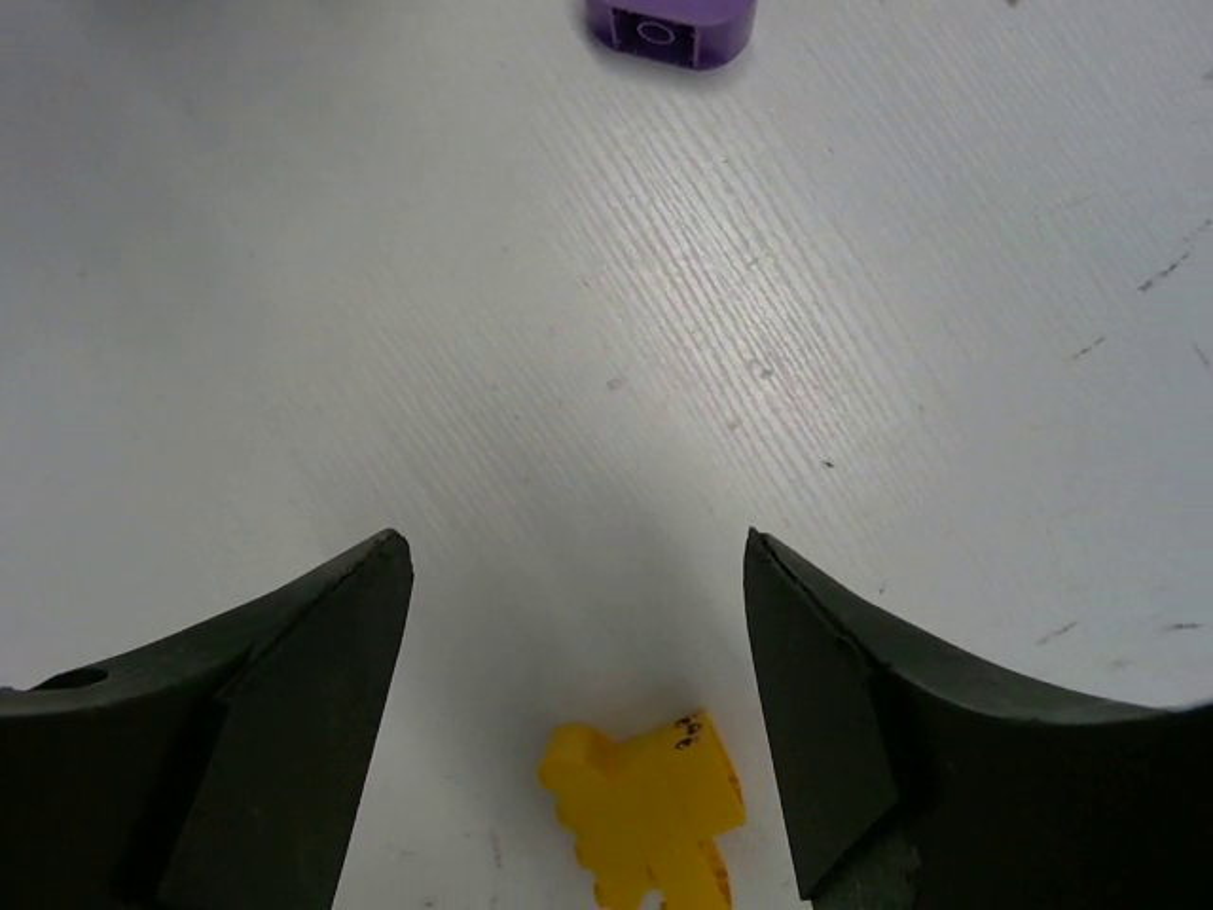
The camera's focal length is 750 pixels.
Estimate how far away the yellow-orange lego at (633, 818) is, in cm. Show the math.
Physical size ≈ 6.2 cm
Edge pixels: (566, 825), (743, 807)
Size in pixels = sqrt((743 - 566)^2 + (825 - 807)^2) = 178 px
Depth = focal length * physical size / size in pixels = 750 * 6.2 / 178 = 26.1 cm
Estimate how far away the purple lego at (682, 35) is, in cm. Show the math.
Physical size ≈ 5.5 cm
Edge pixels: (596, 35), (749, 35)
Size in pixels = 749 - 596 = 153 px
Depth = focal length * physical size / size in pixels = 750 * 5.5 / 153 = 27.0 cm
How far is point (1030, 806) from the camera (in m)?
0.055
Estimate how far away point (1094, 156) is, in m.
0.261
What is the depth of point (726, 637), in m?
0.282
